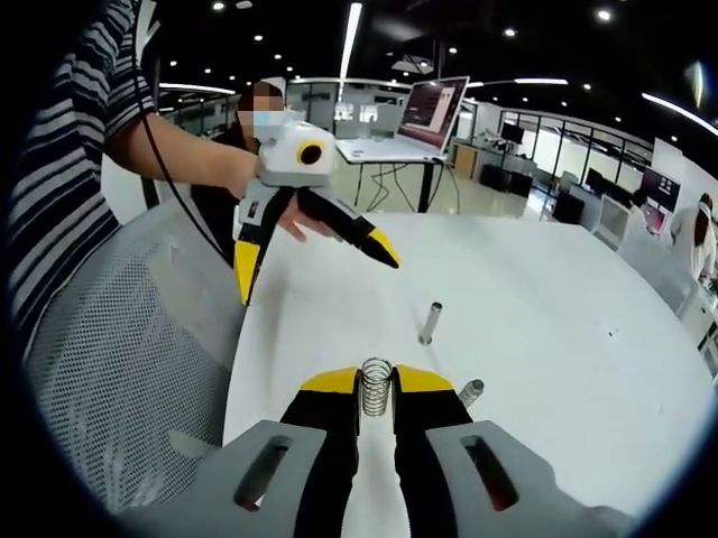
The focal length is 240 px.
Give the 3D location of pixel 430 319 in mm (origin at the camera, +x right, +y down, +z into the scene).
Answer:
(66, 59, 243)

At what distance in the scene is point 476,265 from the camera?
16.34 inches

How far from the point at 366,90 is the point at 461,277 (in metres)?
5.257

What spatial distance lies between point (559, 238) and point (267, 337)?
2.753ft

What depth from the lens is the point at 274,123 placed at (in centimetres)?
19.4

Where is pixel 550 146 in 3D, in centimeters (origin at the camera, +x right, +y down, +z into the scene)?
(394.0, -257.1, 353.5)

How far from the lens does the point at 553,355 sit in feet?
0.773

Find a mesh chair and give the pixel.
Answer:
[123,325]

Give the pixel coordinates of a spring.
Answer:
(376, 387)

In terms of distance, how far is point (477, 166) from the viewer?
13.317 ft

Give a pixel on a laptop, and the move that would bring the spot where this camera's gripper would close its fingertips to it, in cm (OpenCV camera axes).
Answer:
(432, 112), offset (18.4, -51.0, 45.4)

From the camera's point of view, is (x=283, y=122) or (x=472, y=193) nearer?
(x=283, y=122)

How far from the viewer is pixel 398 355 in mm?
247

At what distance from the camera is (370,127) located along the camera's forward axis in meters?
4.367

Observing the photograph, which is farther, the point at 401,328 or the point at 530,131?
the point at 530,131

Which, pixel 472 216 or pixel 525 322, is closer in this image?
pixel 525 322

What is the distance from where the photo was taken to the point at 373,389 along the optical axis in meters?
0.113

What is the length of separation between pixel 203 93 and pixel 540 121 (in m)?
7.265

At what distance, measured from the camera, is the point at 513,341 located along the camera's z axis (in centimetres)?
26.3

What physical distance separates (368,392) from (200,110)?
18.367 ft
